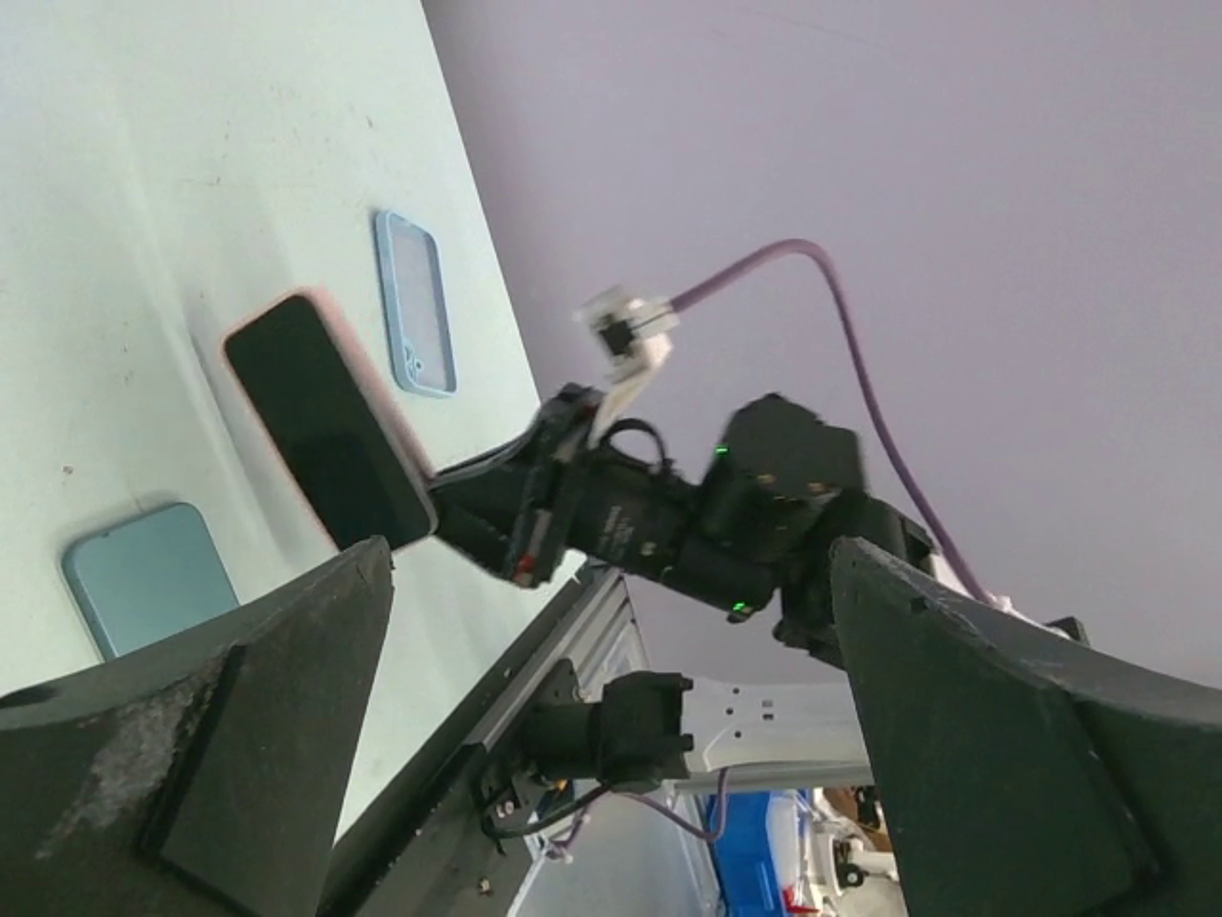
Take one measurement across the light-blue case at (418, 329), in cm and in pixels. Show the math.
Physical span ≈ 15.2 cm
Edge pixels: (404, 219), (427, 393)
Apparent span = sqrt((427 - 404)^2 + (393 - 219)^2) = 176 px
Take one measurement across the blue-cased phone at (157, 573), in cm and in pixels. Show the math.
Physical span ≈ 6.9 cm
Edge pixels: (79, 606), (215, 550)
Apparent span = sqrt((215 - 79)^2 + (606 - 550)^2) = 147 px
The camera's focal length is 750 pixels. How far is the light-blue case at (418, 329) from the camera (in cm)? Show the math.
Depth = focal length * physical span / apparent span = 750 * 15.2 / 176 = 64.8 cm
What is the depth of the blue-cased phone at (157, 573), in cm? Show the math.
Depth = focal length * physical span / apparent span = 750 * 6.9 / 147 = 35.2 cm
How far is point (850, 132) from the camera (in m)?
0.75
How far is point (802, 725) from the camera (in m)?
0.56
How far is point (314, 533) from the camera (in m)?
0.46
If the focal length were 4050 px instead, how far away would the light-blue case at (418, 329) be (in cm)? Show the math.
Depth = focal length * physical span / apparent span = 4050 * 15.2 / 176 = 349.8 cm
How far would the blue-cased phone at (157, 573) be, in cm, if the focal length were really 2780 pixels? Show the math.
Depth = focal length * physical span / apparent span = 2780 * 6.9 / 147 = 130.5 cm
